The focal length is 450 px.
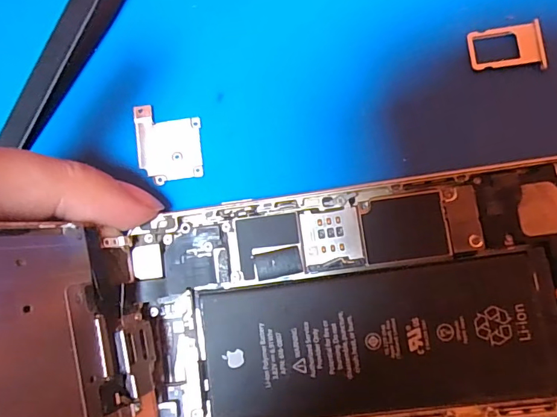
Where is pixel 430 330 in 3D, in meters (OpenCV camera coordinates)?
(0.040, 0.033, 0.119)

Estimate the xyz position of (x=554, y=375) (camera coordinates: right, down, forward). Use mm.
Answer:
(71, 43, 115)

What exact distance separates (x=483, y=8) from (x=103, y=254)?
129 mm

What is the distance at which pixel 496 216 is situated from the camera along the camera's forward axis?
12.1cm

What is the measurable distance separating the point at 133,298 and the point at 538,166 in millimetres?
115

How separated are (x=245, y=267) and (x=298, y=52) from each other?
6.8cm

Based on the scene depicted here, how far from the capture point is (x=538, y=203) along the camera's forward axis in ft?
0.39

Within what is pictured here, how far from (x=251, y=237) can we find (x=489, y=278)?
2.58 inches

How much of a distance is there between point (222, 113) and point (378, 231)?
5.9 cm

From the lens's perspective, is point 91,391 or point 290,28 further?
point 290,28

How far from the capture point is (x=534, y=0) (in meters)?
0.13

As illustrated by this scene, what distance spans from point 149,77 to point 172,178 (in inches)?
1.31

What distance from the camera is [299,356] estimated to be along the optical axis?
0.12m

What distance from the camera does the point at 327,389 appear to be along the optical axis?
0.396ft

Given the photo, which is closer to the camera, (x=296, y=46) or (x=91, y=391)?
(x=91, y=391)

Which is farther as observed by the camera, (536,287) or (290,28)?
(290,28)

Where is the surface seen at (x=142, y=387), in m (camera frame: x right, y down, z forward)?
(-0.035, 0.046, 0.114)

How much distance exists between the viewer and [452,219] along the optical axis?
12.2cm

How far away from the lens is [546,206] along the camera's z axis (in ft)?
0.39

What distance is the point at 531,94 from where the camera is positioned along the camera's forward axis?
0.420 ft

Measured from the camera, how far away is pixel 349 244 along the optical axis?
0.12 metres
